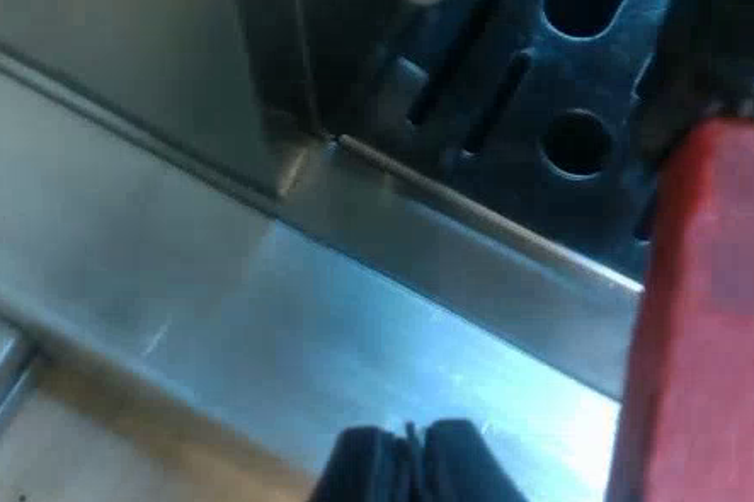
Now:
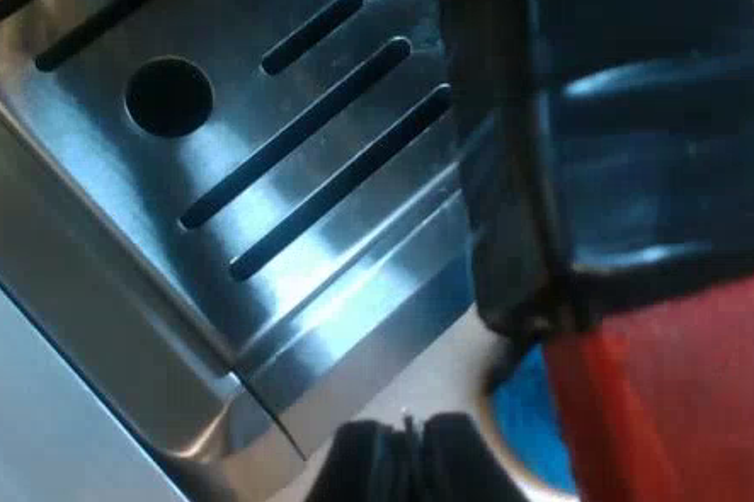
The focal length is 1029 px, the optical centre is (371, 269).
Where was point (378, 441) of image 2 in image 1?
on the gripper
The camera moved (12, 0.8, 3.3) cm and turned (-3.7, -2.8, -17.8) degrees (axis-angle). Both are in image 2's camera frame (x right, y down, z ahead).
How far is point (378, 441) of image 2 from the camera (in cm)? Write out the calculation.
Same point in image 1: it moves with the camera, so can't triangulate
Estimated depth: about 10.9 cm
